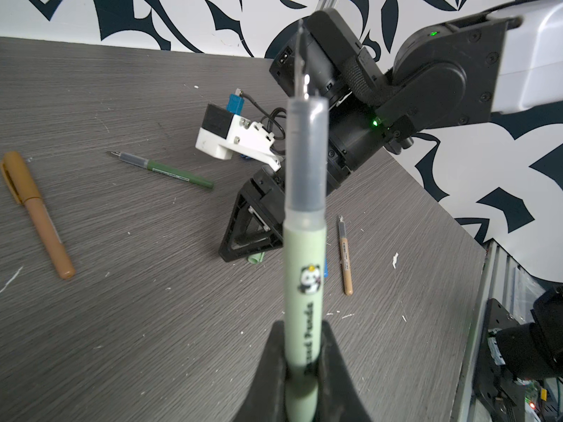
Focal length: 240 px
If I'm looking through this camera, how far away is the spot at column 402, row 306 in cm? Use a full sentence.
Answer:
In this image, the depth of the spot at column 402, row 306 is roughly 34.1 centimeters.
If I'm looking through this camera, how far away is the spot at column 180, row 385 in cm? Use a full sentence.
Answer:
In this image, the depth of the spot at column 180, row 385 is roughly 20.9 centimeters.
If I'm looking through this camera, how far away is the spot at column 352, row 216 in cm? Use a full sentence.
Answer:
In this image, the depth of the spot at column 352, row 216 is roughly 41.0 centimeters.
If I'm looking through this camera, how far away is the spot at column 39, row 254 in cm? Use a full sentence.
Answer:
In this image, the depth of the spot at column 39, row 254 is roughly 22.3 centimeters.
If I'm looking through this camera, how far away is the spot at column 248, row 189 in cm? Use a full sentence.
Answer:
In this image, the depth of the spot at column 248, row 189 is roughly 21.6 centimeters.
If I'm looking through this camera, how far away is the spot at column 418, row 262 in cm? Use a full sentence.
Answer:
In this image, the depth of the spot at column 418, row 262 is roughly 40.9 centimeters.
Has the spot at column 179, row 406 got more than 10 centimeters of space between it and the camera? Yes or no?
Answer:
yes
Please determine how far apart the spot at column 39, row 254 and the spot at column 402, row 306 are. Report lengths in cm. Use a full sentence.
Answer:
The spot at column 402, row 306 lies at a distance from the spot at column 39, row 254 of about 41.8 centimeters.
